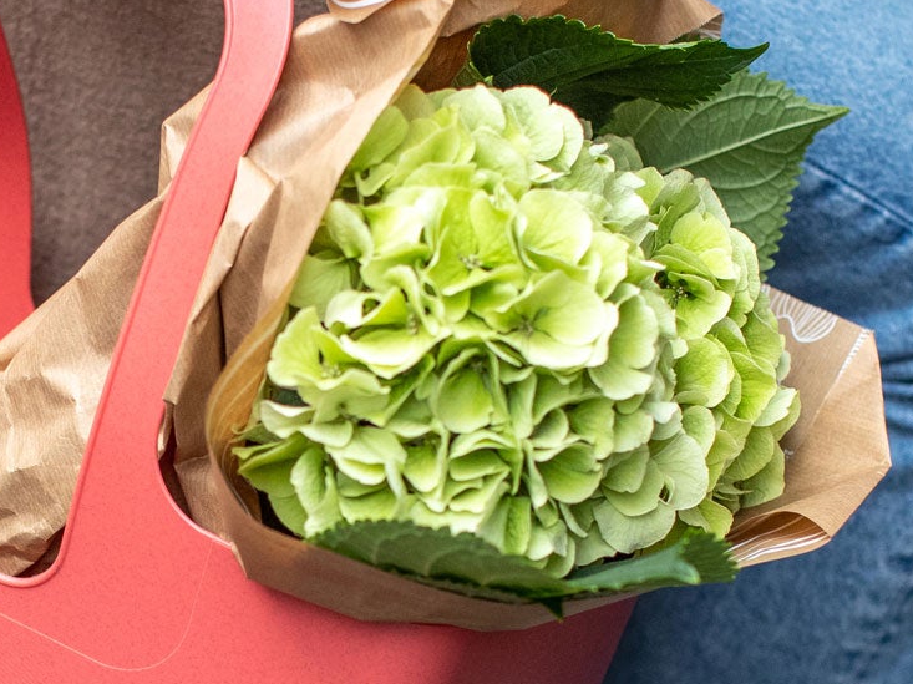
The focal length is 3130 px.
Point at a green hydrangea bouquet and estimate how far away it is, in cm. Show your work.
Position in the image: (544, 322)
Edge pixels: (387, 568), (719, 41)
Size in pixels = √((719 - 387)² + (568 - 41)²) = 623 px
Physical size ≈ 22.1 cm
Distance = focal length × physical size / size in pixels = 3130 × 22.1 / 623 = 111.0 cm
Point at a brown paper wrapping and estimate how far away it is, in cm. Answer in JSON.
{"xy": [257, 264], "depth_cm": 114.8}
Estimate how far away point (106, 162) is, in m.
1.39
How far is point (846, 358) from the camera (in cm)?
120.3
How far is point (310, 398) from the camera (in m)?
1.10
